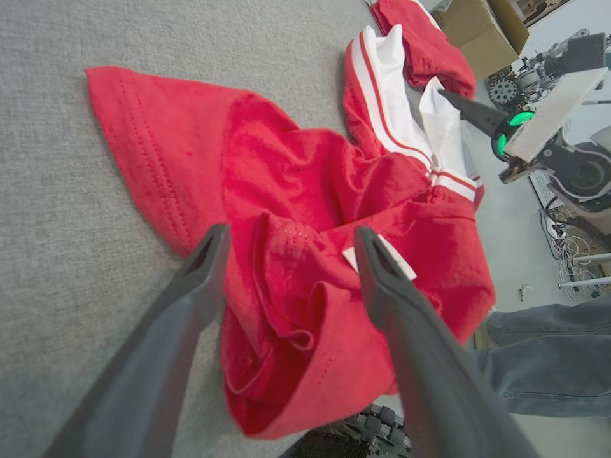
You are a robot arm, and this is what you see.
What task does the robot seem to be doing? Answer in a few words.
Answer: Handling or folding red clothing
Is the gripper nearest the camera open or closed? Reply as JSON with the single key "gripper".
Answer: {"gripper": "open"}
Which is farther out, the cardboard box near (480, 32) or the spot at (557, 360)? Tell me briefly.
Answer: The cardboard box near (480, 32) lies farther out.
depth check: the spot at (347, 378) vs the spot at (394, 322), which is farther
Tell me briefly.
Answer: The spot at (347, 378) is more distant.
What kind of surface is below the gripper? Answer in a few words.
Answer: A grey fabric-like surface
